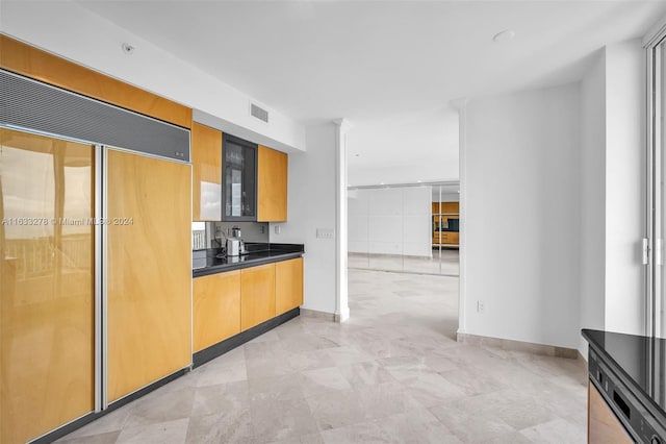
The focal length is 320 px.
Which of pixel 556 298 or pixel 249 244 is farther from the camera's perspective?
pixel 249 244

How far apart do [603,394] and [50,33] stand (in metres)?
3.07

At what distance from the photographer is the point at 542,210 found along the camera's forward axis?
316cm

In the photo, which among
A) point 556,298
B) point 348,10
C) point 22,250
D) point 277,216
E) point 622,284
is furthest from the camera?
point 277,216

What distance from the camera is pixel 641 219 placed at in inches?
93.0

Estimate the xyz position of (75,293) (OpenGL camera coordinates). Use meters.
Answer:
(-1.58, -0.44, -1.95)

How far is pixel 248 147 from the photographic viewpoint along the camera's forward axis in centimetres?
390

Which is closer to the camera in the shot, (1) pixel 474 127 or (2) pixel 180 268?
(2) pixel 180 268

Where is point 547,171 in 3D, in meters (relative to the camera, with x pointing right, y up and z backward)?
(2.12, 0.50, -3.13)

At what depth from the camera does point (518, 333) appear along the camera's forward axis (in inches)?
128

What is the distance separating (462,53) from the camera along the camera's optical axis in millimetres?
2527

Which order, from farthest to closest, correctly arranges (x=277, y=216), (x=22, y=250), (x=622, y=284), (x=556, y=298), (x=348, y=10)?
1. (x=277, y=216)
2. (x=556, y=298)
3. (x=622, y=284)
4. (x=348, y=10)
5. (x=22, y=250)

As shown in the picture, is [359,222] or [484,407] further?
[359,222]

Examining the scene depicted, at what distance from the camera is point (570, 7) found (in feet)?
6.50

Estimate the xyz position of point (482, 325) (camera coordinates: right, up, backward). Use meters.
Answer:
(1.61, -1.11, -3.41)

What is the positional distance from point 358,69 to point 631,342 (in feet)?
8.42

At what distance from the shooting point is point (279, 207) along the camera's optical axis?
4.41m

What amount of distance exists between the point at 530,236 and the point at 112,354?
372 centimetres

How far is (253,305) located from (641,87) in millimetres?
3912

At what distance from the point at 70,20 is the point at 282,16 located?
1260 mm

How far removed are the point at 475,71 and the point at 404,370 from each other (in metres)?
2.73

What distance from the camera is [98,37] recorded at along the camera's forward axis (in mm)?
2037

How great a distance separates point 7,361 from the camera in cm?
165
